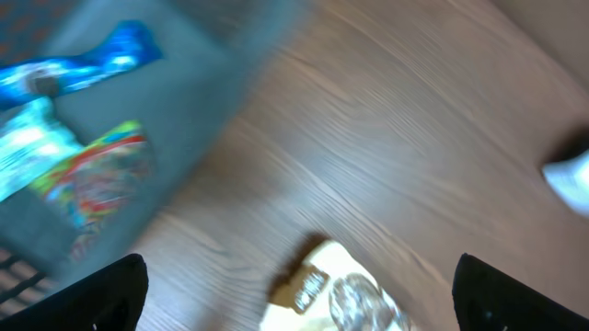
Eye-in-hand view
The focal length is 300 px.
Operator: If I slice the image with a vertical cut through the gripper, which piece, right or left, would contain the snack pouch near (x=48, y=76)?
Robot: left
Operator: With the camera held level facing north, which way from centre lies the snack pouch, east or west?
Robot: west
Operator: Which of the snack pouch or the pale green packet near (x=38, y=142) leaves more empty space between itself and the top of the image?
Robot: the pale green packet
